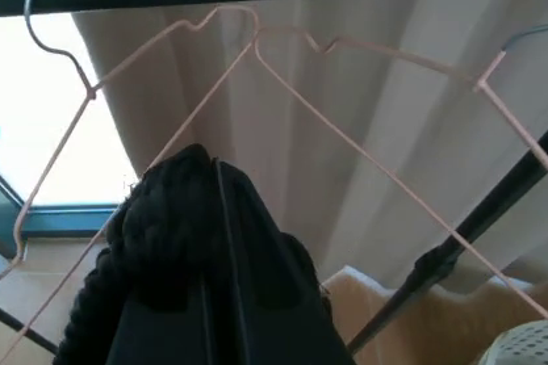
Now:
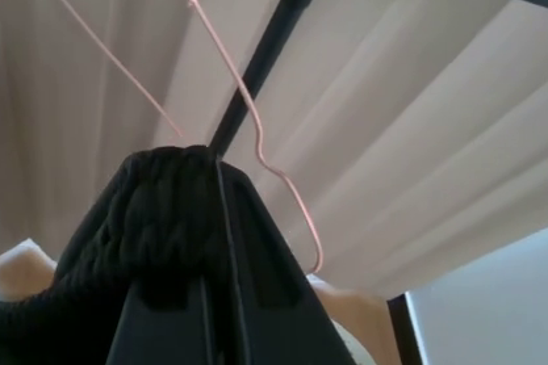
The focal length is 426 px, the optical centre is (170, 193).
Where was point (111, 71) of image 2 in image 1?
[297, 113]
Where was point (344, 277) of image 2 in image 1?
out of view
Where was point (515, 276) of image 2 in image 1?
out of view
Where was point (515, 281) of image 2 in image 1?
out of view
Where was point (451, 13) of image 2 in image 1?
out of view
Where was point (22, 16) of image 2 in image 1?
[206, 86]
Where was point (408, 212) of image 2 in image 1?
out of view
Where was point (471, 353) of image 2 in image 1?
out of view
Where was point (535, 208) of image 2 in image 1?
out of view
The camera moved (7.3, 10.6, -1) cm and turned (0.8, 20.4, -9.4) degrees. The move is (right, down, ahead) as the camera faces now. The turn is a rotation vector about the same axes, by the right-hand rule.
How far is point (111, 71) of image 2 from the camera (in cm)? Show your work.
Match in image 1: (297, 113)
Lens distortion: small
Without the rotation = (297, 113) rotated by (-0.8, -20.4, 9.4) degrees = (153, 131)
Disparity in y = 131 - 71 = 60 px
Pixels from centre = 131 - 193 = -62 px
Depth = (focal length × move down - pixels from centre × move ahead) / disparity = (426 × 10.6 - (-62) × (-1)) / 60 = (4515.6 - 62) / 60 = 4453.6 / 60 = 74.2 cm
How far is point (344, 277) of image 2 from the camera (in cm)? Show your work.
Match in image 1: out of view, so can't triangulate
Depth ≈ 132.2 cm
